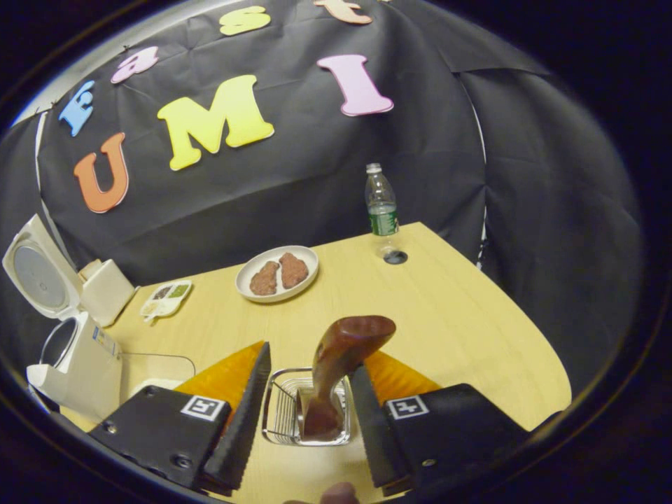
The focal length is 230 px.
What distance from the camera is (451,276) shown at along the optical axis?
399 millimetres

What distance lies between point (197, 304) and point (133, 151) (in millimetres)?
650

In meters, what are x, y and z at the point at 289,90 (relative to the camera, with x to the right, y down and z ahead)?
(-0.118, -0.570, 0.512)

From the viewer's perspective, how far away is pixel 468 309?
317mm

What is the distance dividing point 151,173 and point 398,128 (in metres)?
0.834

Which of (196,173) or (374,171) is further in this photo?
(196,173)

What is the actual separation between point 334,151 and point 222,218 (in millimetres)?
415

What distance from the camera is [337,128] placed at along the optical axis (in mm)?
582

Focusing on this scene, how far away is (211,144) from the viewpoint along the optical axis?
1.762 feet

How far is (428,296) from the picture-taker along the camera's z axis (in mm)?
370

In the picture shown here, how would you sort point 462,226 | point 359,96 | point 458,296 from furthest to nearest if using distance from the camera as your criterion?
1. point 462,226
2. point 359,96
3. point 458,296

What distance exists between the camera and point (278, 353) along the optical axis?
31.2 cm

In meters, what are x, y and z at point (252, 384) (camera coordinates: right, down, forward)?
(-0.038, 0.074, 0.086)

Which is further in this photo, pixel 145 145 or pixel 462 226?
pixel 462 226

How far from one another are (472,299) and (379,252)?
257mm

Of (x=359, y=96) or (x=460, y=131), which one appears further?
(x=460, y=131)

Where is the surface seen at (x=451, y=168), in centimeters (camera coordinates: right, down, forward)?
(43.4, -34.5, 69.6)

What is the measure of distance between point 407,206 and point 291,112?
20.31 inches

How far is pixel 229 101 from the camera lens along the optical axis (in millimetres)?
489

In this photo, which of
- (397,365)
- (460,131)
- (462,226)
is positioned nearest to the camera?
(397,365)

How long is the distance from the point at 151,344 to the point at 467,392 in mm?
564

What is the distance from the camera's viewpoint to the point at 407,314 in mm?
343

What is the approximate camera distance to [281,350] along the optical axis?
1.043 feet
